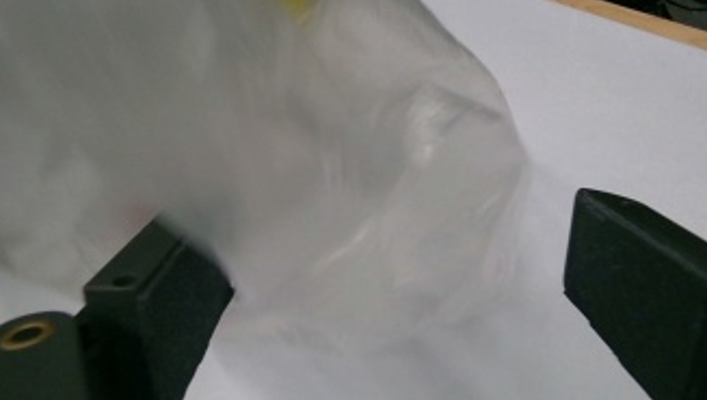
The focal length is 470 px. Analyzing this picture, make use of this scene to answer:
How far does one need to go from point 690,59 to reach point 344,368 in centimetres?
31.9

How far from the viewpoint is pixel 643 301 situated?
0.255 feet

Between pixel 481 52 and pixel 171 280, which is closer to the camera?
pixel 171 280

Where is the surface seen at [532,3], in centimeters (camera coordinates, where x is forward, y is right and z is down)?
(40.8, 15.9, -17.5)

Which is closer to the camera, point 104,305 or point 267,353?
point 104,305

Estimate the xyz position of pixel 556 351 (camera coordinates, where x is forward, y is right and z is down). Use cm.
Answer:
(21.7, 9.3, 6.9)

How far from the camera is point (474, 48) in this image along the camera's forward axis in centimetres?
37.9

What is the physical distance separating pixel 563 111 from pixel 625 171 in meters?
0.062

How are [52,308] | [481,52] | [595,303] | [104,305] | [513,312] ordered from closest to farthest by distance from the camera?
1. [104,305]
2. [595,303]
3. [513,312]
4. [52,308]
5. [481,52]

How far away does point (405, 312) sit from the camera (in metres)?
0.237

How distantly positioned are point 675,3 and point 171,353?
6.095 feet

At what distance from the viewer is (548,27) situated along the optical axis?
380 millimetres

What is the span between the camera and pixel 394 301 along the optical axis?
238 mm

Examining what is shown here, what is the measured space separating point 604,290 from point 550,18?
36.4 centimetres

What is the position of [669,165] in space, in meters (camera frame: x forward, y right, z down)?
(0.272, 0.185, -0.020)

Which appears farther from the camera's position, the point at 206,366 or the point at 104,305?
the point at 206,366

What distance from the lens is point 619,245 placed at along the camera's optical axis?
3.27 inches

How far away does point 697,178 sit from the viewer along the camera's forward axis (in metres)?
0.263

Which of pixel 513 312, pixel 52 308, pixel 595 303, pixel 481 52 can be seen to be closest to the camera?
pixel 595 303

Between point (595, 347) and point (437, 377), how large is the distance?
0.073 meters

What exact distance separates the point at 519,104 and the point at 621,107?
64 millimetres

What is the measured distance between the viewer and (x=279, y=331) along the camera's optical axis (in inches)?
9.67

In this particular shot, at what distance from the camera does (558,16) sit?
0.388 m
